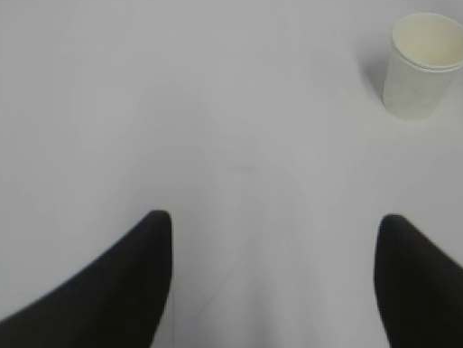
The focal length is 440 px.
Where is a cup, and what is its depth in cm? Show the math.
Pixel: (433, 45)
Opposite edges: (386, 107), (449, 18)
Apparent size = √((449 - 386)² + (107 - 18)²) = 109 px
Physical size ≈ 10.2 cm
Depth = focal length × physical size / apparent size = 440 × 10.2 / 109 = 41.2 cm
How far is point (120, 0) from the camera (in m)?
0.576
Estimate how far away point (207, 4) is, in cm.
57.2
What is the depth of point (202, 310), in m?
0.335
